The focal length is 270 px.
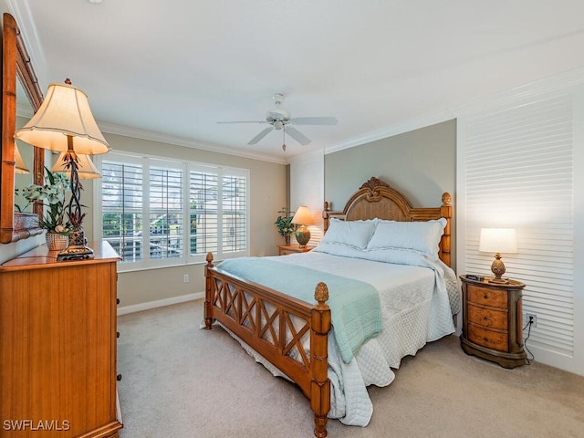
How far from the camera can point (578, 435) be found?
1663 mm

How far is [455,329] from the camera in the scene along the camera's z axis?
3.09 metres

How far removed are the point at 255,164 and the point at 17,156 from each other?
3.87 metres

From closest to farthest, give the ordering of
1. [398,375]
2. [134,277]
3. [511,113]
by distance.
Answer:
[398,375], [511,113], [134,277]

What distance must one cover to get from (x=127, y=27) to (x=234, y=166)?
3.09 meters

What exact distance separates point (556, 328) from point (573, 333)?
0.37ft

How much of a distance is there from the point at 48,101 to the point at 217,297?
2356mm

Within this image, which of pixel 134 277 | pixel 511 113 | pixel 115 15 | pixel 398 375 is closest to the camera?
pixel 115 15

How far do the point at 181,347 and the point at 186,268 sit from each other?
69.2 inches

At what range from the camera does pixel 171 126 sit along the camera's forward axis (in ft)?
12.3

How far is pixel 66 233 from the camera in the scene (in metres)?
1.66

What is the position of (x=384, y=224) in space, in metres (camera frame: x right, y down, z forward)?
(1.18, 0.06, 3.46)

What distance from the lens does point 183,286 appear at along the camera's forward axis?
437 cm

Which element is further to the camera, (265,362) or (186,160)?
(186,160)

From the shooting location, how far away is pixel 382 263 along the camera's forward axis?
3.06 m

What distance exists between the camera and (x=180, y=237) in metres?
4.32

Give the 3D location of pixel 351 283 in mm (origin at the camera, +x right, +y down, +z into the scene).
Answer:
(470, 505, 2129)

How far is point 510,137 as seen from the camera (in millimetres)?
2752

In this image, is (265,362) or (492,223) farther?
(492,223)

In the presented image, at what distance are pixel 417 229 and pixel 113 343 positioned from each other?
2.97 meters

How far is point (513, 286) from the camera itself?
2396mm

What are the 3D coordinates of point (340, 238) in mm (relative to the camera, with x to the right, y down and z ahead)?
(684, 275, 3797)

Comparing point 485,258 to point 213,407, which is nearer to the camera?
point 213,407
